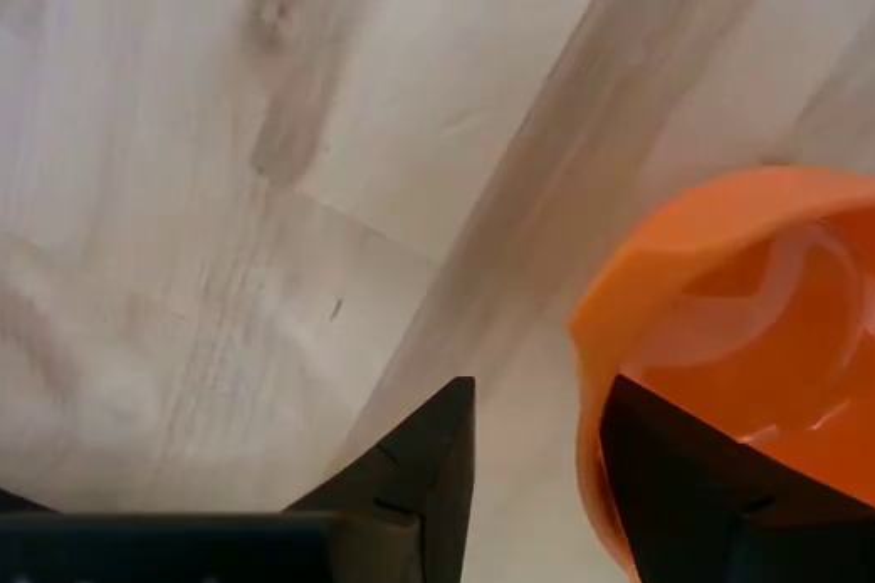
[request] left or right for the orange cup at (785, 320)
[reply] Right
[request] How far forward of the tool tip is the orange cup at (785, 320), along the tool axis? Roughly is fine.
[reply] ~0.02 metres
